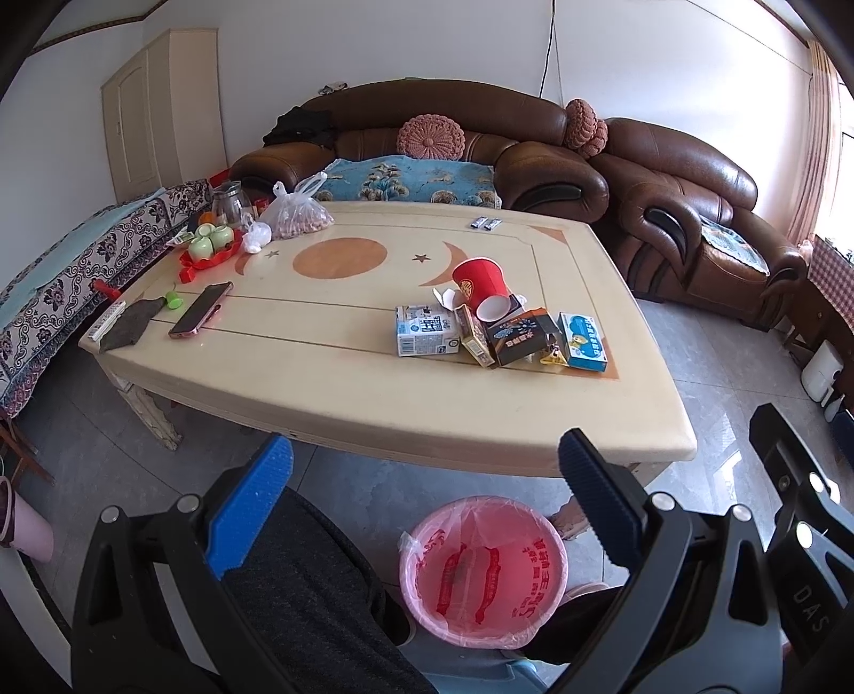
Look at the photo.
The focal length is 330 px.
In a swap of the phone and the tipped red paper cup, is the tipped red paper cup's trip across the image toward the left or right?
left
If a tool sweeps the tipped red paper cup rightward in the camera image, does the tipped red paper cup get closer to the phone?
no
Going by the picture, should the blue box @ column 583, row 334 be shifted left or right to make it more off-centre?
right
